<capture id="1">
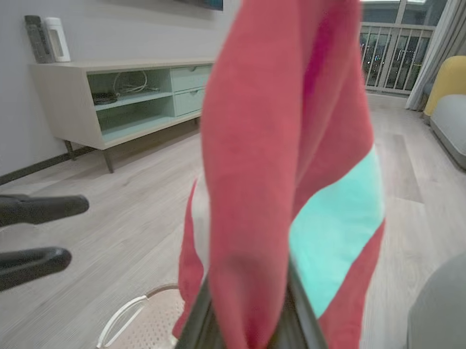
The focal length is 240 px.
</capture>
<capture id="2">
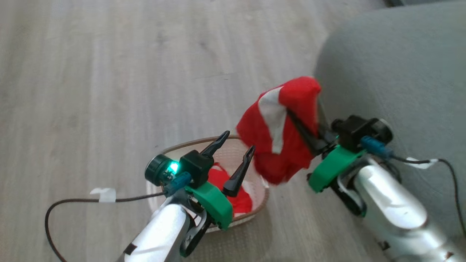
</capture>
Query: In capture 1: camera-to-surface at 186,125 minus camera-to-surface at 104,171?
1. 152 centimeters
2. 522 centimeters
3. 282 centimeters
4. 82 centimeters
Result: 4.
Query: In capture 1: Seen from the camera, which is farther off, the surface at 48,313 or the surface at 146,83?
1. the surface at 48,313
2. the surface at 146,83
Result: 2.
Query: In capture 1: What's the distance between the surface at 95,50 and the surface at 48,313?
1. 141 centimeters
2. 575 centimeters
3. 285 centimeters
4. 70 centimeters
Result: 1.
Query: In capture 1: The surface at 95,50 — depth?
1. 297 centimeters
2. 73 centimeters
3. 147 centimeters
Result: 3.
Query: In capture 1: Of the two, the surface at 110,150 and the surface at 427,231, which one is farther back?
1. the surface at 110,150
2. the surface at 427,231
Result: 1.
